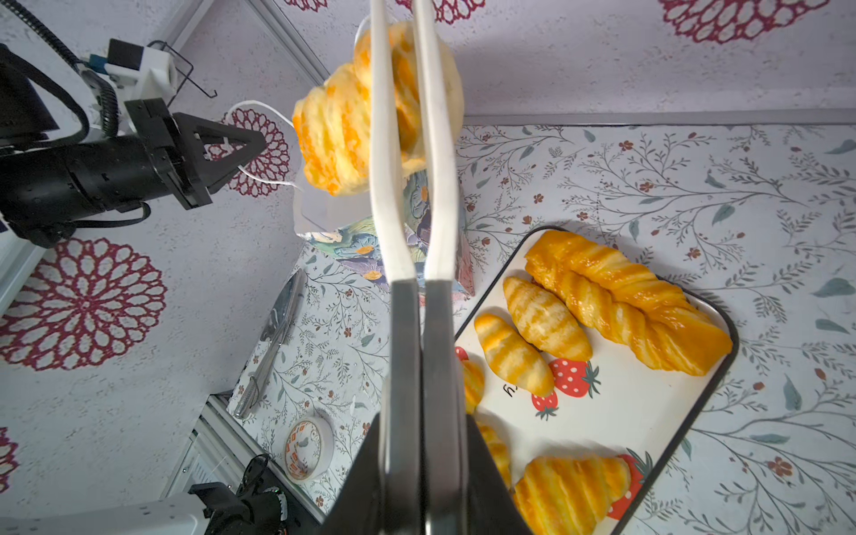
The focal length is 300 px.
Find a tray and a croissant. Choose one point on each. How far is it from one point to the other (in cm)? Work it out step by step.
Tray: at (628, 417), depth ≈ 35.3 cm
Croissant: at (548, 327), depth ≈ 38.5 cm
Difference across the image ≈ 12.3 cm
Depth difference = 38.5 - 35.3 = 3.2 cm
Straight-line distance = sqrt(difference across the image^2 + depth difference^2) = sqrt(12.3^2 + 3.2^2) = 12.7 cm
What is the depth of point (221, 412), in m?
0.66
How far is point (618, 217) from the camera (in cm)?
43.8
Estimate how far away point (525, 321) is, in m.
0.40
